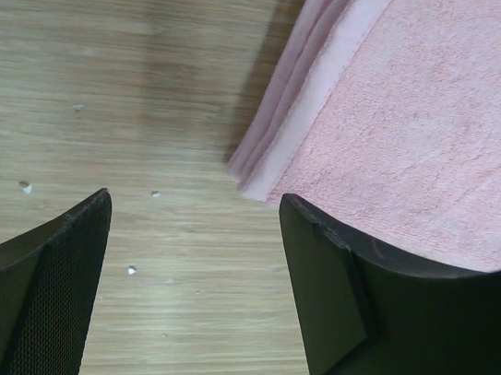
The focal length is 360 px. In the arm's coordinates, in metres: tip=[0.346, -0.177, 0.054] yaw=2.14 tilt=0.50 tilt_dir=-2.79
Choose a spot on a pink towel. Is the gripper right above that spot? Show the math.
Pink towel: at (387, 139)
Spot straight below the gripper: (189, 160)
Error right in the picture ~ 0.107 m
Error up in the picture ~ 0.008 m
Picture right, in the arm's axes = (cos(yaw), sin(yaw)) = (cos(2.14), sin(2.14)) = (-0.539, 0.842)
Picture up, in the arm's axes = (-sin(yaw), cos(yaw)) = (-0.842, -0.539)
Move = error right * picture right + error up * picture up = 0.107 * (-0.539, 0.842) + 0.008 * (-0.842, -0.539) = (-0.064, 0.086) m
New position = tip + move = (0.346, -0.177) + (-0.064, 0.086) = (0.282, -0.091) m
Length of the move = sqrt((-0.064)**2 + 0.086**2) = 0.107 m
Lined up (within 0.02 m)? 0.107 >= 0.02, so no
